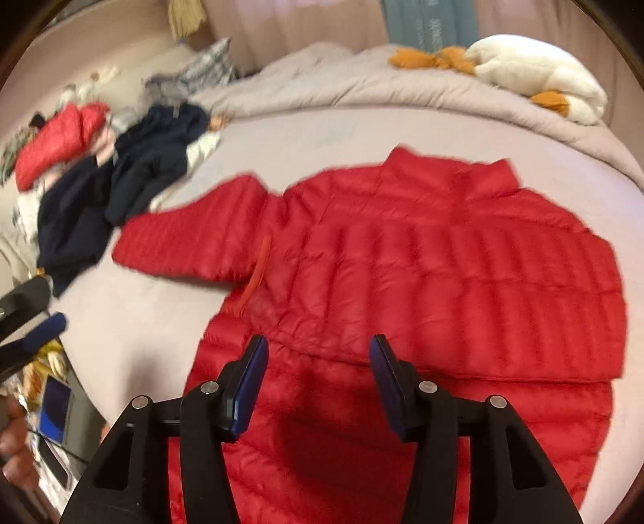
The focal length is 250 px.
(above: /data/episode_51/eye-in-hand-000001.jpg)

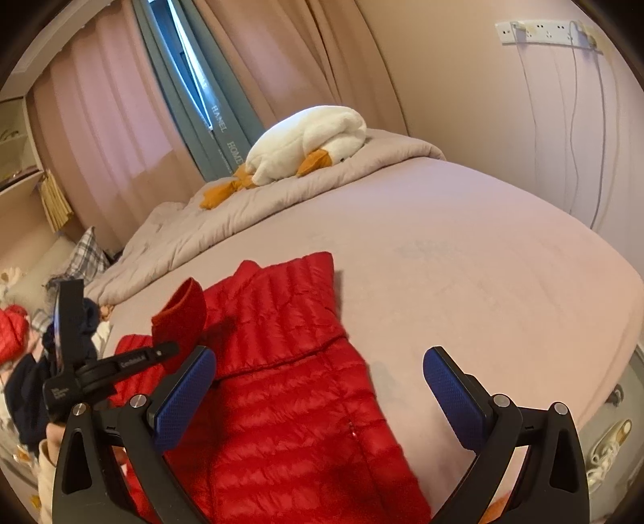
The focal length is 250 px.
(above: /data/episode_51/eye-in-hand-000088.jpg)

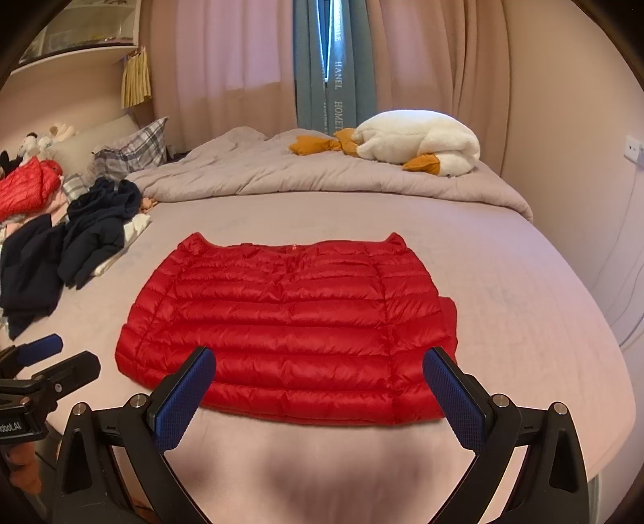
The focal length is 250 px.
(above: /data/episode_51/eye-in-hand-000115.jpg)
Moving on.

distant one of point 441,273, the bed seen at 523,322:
Point 441,273
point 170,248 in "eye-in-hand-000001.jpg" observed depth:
0.294 m
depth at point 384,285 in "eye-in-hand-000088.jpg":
0.361 m
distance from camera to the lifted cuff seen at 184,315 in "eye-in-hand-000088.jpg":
0.257 m
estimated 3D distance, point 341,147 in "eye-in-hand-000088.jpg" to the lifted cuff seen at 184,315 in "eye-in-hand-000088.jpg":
0.735 m
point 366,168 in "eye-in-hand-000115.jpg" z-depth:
0.735 m
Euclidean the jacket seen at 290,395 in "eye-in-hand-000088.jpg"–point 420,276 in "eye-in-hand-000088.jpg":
0.243 m
